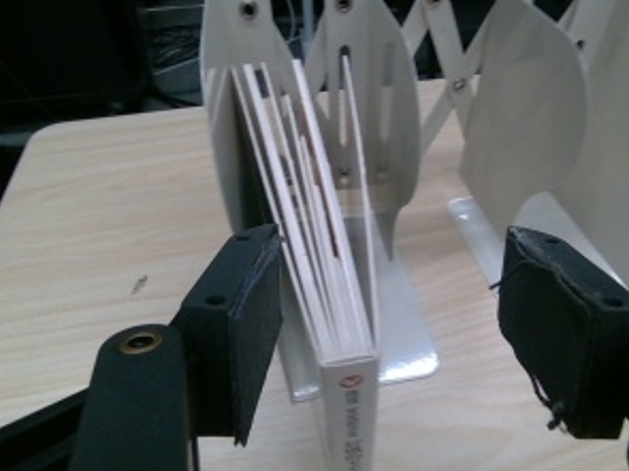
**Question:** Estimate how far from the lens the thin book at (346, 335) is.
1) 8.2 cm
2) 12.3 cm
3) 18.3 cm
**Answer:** 2

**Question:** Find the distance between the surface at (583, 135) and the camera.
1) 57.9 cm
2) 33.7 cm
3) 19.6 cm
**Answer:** 3

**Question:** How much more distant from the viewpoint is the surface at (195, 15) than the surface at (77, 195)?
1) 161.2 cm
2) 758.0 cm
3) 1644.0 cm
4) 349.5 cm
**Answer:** 1

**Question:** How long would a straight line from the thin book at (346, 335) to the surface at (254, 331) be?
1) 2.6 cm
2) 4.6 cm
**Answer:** 2

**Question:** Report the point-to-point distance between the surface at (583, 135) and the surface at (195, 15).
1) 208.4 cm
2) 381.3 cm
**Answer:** 1

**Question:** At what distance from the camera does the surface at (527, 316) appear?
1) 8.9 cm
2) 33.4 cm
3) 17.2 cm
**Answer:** 1

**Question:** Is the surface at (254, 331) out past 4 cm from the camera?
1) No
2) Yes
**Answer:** 2

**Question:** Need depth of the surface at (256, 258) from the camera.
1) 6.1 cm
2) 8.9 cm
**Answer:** 2

